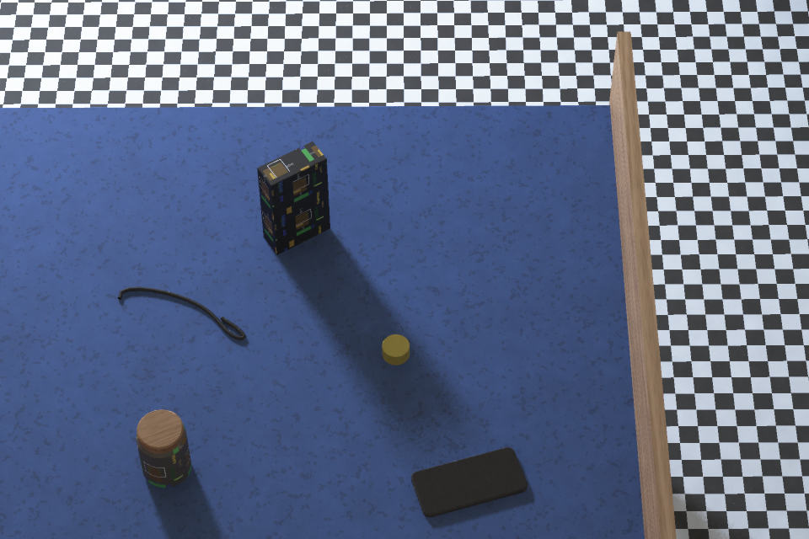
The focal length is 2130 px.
- what depth is the cylinder seen at 395,349 at
Roughly is fine. Answer in a sentence.
- The estimated depth of the cylinder seen at 395,349 from the camera is 3.0m.
- Guess how far the phone seen at 468,482 is from the lens. Roughly is fine. Answer in a sentence.
- The range from the camera to the phone seen at 468,482 is 2.9m.
- Which of pixel 736,304 and the jar seen at 163,448 is at the greater distance from the camera? Answer in a sentence.
- In this photo, of pixel 736,304 and the jar seen at 163,448, the more distant one is pixel 736,304.
- Is it more than 2m from the camera to pixel 683,318? Write 1 for yes and 0 for no.
- 1
- Guess how far pixel 309,146 is from the lens. Roughly is fine. Tell me briefly.
- In this image, the depth of pixel 309,146 is roughly 3.0m.
- Distance of pixel 368,284 from the lens? Roughly is fine. Answer in a sentence.
- By my estimate, pixel 368,284 is 3.1m from the camera.
